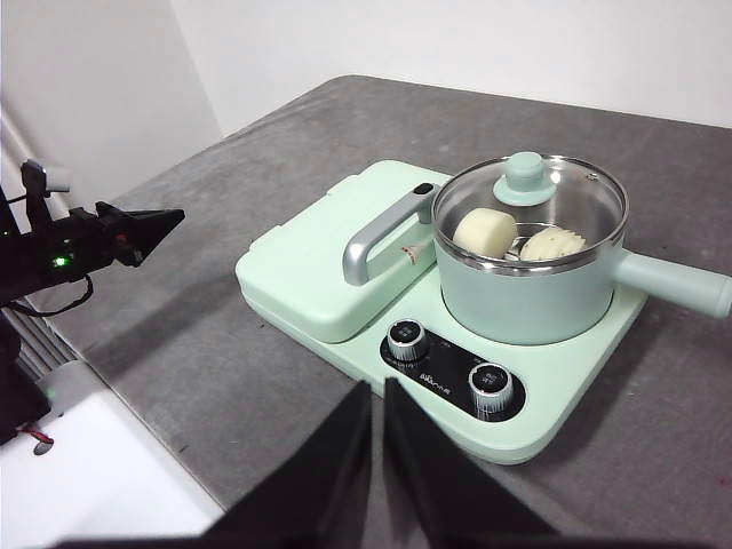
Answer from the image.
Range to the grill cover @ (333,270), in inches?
About 19.8 in from the camera.
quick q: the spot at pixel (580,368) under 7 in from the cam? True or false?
false
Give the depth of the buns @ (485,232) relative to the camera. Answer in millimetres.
About 453 mm.
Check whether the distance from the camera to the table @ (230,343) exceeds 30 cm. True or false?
true
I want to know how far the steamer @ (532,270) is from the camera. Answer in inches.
It's about 15.1 in away.
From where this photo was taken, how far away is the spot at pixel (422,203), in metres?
It's about 0.503 m away.
